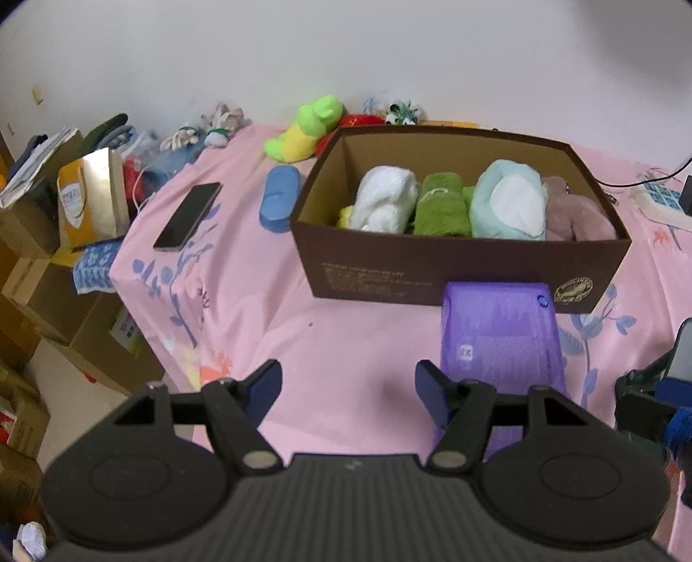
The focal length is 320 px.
What distance separates the brown cardboard box at (459, 268) from the camera, in centimeters?
Answer:
Close to 26.6 cm.
how far between the brown cardboard box at (459, 268) and the lime-green plush toy at (307, 130)
Give it in centimeters.
Answer:
Straight line: 41.7 cm.
Report the depth value at the lime-green plush toy at (307, 130). Give it in centimeters.
Answer:
Estimated at 53.1 cm.
Given point (341, 73) and point (477, 31), return the one closer to the camera.
Answer:
Point (477, 31), I think.
What is the Euclidean distance between point (269, 23) and point (383, 357), in centimeters?
Answer:
I'd say 69.9 cm.
Work out how far point (269, 23) is from the camera's viewpoint. Give it in centimeters.
Answer:
About 50.0 cm from the camera.
